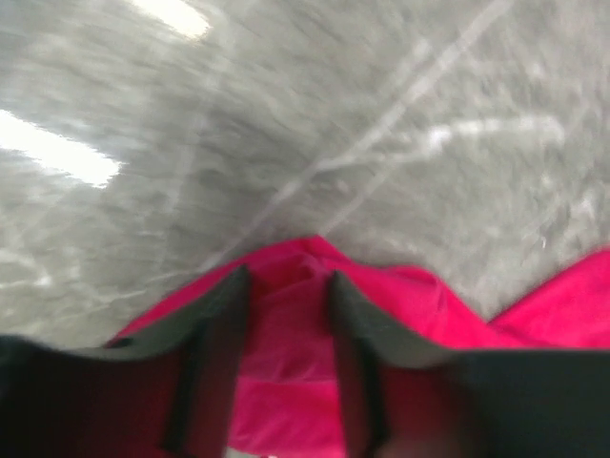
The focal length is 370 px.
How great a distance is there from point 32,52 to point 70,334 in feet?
0.384

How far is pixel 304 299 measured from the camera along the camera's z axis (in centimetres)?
14.3

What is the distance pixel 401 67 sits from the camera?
173mm

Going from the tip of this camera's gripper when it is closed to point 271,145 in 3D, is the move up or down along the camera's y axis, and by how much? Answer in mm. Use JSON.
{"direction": "up", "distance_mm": 56}

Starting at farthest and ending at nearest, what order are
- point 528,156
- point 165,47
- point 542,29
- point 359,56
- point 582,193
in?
1. point 582,193
2. point 528,156
3. point 542,29
4. point 359,56
5. point 165,47

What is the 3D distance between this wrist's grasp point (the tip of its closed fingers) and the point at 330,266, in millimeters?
35

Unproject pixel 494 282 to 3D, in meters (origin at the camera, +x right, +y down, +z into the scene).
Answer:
(0.126, 0.034, 0.246)

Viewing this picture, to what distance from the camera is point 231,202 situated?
170 millimetres

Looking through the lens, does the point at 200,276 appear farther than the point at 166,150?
Yes

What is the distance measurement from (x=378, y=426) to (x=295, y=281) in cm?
9.0

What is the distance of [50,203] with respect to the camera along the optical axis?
14.7 centimetres

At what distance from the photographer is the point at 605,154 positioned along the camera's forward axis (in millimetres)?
238

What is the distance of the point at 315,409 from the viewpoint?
18.9 cm

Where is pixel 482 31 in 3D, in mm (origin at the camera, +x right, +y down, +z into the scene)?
(87, -97, 180)

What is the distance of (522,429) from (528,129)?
22.4 centimetres

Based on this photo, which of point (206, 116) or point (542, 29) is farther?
point (542, 29)

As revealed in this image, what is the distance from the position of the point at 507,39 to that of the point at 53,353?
224 mm

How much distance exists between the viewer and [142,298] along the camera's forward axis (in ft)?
0.569

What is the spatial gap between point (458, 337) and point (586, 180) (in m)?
0.134

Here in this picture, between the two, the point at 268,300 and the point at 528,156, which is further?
the point at 528,156

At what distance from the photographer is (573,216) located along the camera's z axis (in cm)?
24.8

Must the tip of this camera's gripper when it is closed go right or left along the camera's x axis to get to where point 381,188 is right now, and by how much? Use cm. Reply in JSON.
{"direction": "right", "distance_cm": 4.6}

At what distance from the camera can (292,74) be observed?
0.521 feet

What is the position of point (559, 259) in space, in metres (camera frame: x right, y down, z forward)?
(0.179, 0.019, 0.260)

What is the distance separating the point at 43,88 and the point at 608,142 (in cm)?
30.5

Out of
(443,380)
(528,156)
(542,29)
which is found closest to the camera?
(443,380)

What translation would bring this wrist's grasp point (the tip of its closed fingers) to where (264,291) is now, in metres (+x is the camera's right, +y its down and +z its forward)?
(-0.009, 0.006, -0.003)
